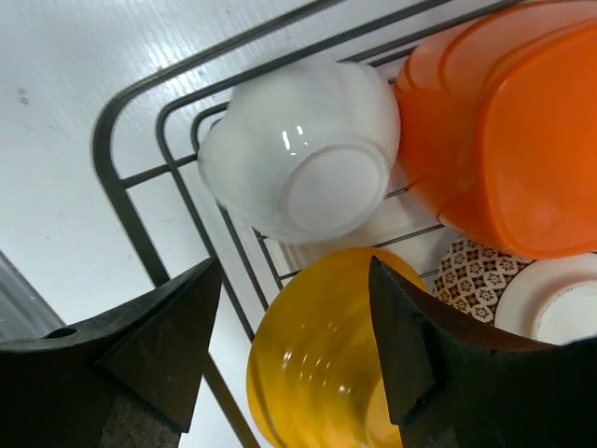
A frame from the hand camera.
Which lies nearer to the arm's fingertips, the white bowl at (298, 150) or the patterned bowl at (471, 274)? Of the white bowl at (298, 150) and the patterned bowl at (471, 274), the fingers are closer to the white bowl.
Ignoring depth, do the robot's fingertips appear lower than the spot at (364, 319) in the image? No.
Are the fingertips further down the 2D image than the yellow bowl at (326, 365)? No.
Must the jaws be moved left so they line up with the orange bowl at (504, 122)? no
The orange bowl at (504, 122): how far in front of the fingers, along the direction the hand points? In the pointing direction, the distance still to close between the jaws and the orange bowl at (504, 122) is 24 mm.
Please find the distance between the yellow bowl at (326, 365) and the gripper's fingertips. The distance separating the yellow bowl at (326, 365) from the fingertips is 47 mm.
